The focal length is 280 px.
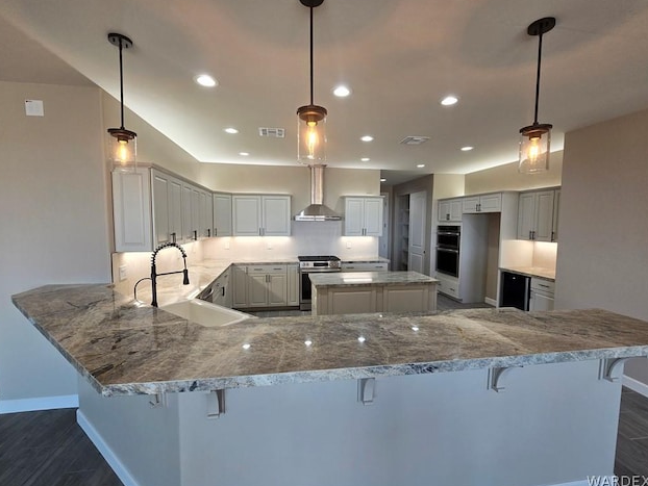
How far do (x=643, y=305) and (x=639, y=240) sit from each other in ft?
2.06

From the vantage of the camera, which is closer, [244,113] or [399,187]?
[244,113]

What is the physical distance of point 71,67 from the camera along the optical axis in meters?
1.99

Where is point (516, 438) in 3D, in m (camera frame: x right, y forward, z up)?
(1.08, 1.58, -1.10)

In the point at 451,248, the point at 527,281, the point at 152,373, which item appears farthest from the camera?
the point at 451,248

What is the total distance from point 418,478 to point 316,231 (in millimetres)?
4627

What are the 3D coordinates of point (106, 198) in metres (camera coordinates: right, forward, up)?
(-1.82, 2.30, 0.38)

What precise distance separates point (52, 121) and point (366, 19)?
2515 mm

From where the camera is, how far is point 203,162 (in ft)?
17.7

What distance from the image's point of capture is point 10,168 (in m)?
2.16

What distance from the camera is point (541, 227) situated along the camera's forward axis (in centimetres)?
440

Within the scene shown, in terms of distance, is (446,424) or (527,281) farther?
(527,281)

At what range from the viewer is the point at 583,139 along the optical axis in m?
3.27

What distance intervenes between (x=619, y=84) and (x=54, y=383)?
5.33 meters

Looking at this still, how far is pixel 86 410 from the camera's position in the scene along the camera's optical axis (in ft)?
6.97

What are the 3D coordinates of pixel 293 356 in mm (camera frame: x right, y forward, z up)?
(-120, 1073, -439)

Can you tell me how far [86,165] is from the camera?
7.40 feet

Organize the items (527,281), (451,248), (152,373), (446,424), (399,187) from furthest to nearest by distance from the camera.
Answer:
(399,187) → (451,248) → (527,281) → (446,424) → (152,373)

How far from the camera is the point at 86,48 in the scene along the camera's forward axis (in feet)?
5.87

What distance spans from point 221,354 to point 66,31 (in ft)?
6.93

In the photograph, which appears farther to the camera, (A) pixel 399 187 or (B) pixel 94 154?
(A) pixel 399 187

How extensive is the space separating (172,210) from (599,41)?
3.71m

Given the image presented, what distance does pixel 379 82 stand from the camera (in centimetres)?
224
